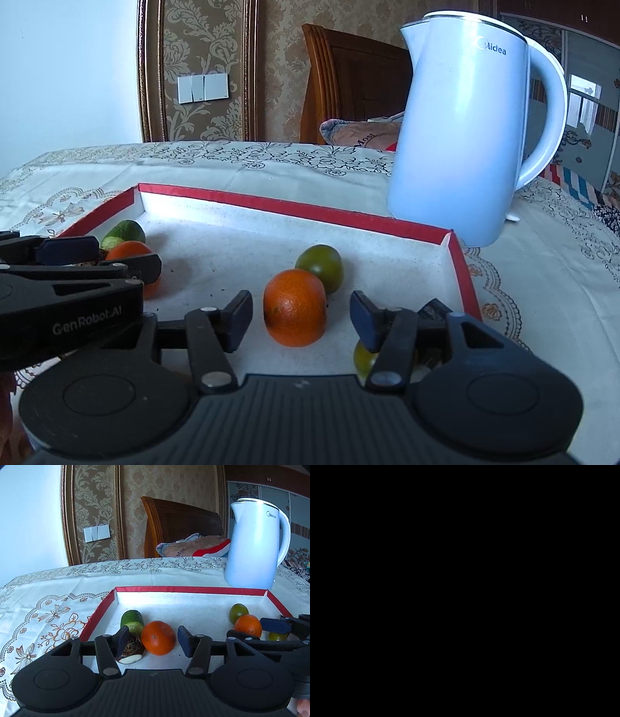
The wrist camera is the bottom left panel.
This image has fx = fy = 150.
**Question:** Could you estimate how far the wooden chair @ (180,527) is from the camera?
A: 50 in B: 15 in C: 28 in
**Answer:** A

